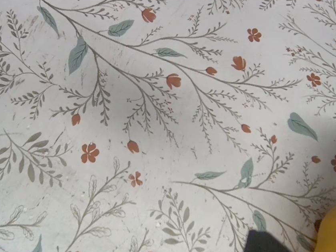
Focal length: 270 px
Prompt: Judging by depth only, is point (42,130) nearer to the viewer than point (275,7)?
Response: yep

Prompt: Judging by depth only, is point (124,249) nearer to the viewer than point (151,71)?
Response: yep

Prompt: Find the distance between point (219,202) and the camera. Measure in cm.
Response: Close to 25.4 cm.

